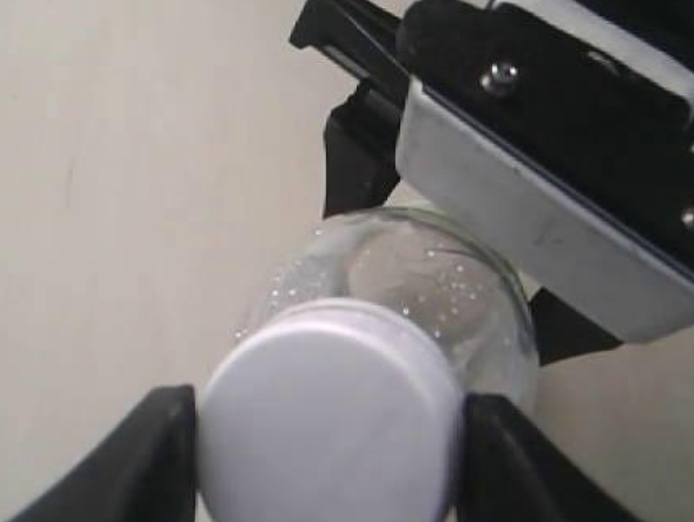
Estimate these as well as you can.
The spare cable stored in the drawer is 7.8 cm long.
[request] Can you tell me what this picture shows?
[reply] It shows a white round-topped object held up close between dark gripper fingers, with a clear glass-like container and a black and white mechanical device behind it on a pale surface.
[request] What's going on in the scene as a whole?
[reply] Dark gripper fingers at the bottom are on either side of an object with a smooth white round top. Just beyond it is a clear, rounded container with small bright specks, beside a black and white device with shiny screws. Everything is seen against a plain, pale beige surface.
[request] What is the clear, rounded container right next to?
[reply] It is next to a black and white mechanical device.
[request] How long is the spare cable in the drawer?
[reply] 7.8 cm
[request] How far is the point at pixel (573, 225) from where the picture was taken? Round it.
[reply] around 0.15 metres
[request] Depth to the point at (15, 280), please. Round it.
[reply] around 0.44 metres
